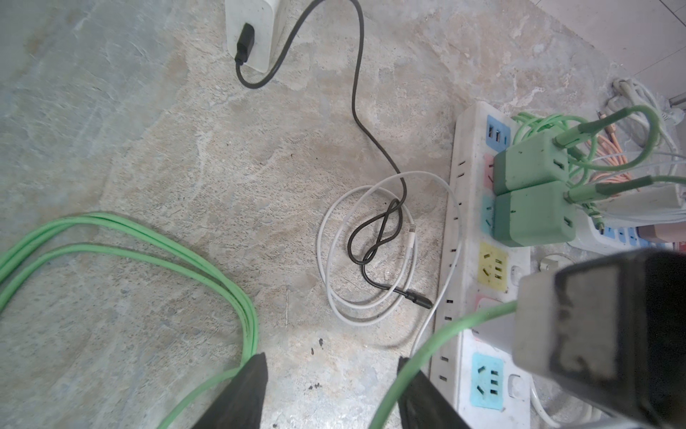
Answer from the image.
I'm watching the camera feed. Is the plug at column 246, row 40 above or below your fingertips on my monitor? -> Above
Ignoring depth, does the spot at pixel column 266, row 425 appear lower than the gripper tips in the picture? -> Yes
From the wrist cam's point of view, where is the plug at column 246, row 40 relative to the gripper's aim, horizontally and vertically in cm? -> Left by 5.5 centimetres, up by 12.1 centimetres
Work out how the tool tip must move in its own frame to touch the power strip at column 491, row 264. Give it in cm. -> Right by 14.2 centimetres, down by 3.2 centimetres, forward by 11.1 centimetres
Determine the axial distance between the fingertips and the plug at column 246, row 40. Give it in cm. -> Approx. 13.6 centimetres
